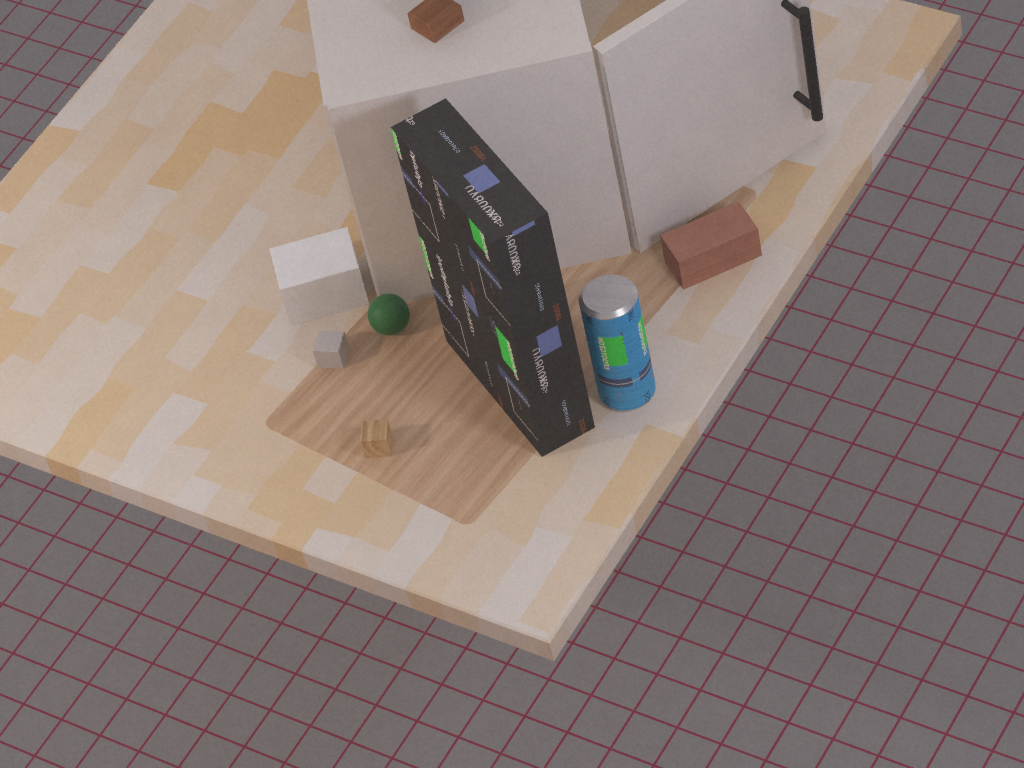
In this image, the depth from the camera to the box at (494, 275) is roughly 2.90 meters.
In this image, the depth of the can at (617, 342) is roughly 3.01 meters.
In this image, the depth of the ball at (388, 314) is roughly 3.16 meters.
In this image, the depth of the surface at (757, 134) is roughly 3.21 meters.
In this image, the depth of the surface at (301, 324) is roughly 3.22 meters.
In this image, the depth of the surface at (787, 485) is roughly 3.85 meters.
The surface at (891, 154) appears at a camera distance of 4.16 meters.
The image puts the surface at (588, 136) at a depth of 3.09 meters.
